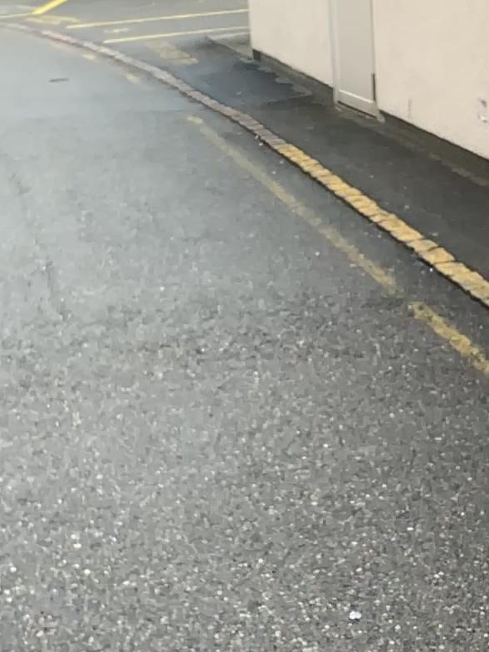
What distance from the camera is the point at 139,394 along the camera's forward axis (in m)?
4.43

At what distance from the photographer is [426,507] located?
11.7 feet

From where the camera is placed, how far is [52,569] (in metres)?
3.33

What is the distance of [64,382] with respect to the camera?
458 centimetres

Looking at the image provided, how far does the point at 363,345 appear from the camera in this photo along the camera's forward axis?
477 cm

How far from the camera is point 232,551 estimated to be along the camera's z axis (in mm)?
3377
